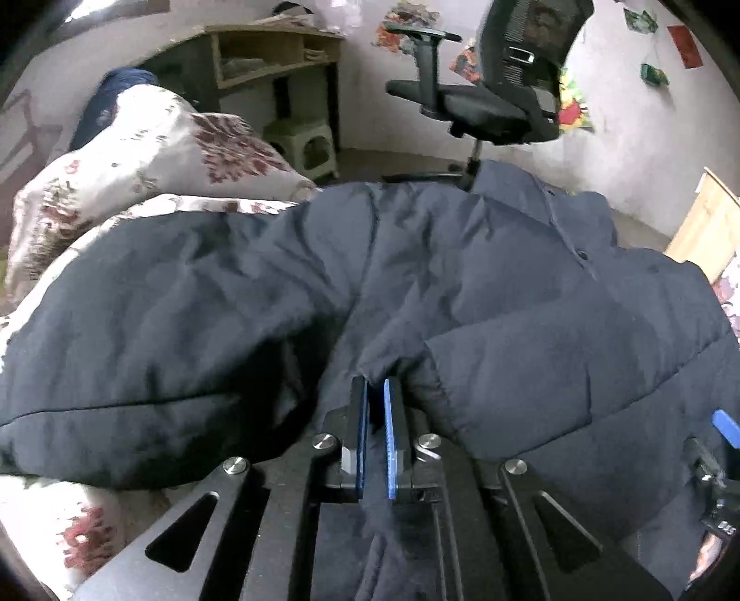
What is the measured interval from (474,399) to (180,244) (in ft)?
0.668

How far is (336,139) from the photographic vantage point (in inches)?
55.96

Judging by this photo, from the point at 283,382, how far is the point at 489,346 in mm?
110

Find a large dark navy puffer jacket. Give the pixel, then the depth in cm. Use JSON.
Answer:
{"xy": [462, 286], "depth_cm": 18.4}

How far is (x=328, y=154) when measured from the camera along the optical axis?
114.9cm

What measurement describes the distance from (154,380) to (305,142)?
3.902 feet

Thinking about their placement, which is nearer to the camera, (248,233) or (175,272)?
(175,272)

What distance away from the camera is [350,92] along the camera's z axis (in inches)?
47.20

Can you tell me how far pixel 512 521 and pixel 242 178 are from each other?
36.5 centimetres

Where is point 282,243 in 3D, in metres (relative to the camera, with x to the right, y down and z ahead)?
(-0.066, -0.050, 0.199)

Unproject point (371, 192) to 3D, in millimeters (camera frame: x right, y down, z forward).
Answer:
(0, -111, 249)

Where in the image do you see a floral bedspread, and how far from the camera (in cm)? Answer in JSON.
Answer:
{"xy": [152, 152], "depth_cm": 20.1}

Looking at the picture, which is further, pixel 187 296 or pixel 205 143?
pixel 205 143

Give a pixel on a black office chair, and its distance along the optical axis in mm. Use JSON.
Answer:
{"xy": [490, 93], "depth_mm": 525}

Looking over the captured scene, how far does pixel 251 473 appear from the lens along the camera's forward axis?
0.204ft

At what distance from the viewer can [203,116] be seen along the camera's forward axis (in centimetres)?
25.3

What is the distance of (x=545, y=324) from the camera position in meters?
0.142

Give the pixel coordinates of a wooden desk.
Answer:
(272, 51)

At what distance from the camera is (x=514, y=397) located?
0.389 ft

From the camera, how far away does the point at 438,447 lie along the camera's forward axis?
73 millimetres

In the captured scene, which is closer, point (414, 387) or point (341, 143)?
point (414, 387)

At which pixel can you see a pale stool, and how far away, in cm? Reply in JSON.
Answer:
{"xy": [305, 143], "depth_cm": 102.0}
